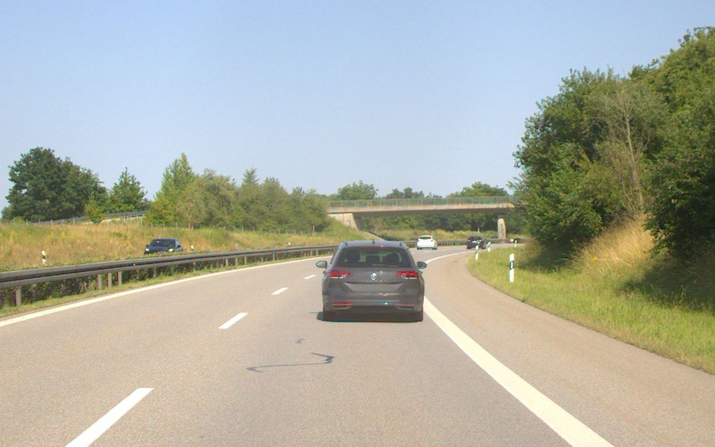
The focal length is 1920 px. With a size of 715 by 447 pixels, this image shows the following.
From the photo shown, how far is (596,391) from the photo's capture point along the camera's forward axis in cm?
1871

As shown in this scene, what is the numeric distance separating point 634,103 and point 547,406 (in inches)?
2357

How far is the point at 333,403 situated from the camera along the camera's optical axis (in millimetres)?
17069

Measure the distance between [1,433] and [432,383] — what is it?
6.18 m

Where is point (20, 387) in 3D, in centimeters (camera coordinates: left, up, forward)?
(317, -153, 1805)

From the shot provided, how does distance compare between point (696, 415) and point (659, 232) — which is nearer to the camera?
point (696, 415)

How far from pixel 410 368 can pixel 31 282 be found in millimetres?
20431

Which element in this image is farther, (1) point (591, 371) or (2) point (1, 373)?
(1) point (591, 371)

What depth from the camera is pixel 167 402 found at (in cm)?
1695

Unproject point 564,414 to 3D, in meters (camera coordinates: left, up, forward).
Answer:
(-1.74, -1.60, 16.23)

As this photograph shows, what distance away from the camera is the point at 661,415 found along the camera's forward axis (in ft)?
53.6

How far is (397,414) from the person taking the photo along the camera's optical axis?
1613cm

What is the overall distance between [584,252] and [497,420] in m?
62.3

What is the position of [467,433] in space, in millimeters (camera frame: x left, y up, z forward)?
(-827, -1582, 14550)

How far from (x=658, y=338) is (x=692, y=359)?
3453 millimetres

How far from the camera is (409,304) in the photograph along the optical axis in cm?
3123

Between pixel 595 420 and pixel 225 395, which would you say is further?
pixel 225 395

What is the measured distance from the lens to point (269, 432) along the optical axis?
1459 centimetres

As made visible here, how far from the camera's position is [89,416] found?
1547 cm

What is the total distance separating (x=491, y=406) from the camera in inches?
668

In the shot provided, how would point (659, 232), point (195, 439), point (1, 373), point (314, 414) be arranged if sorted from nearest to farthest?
1. point (195, 439)
2. point (314, 414)
3. point (1, 373)
4. point (659, 232)

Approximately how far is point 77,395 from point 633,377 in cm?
616

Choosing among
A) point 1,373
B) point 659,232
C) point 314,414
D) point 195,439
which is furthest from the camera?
point 659,232
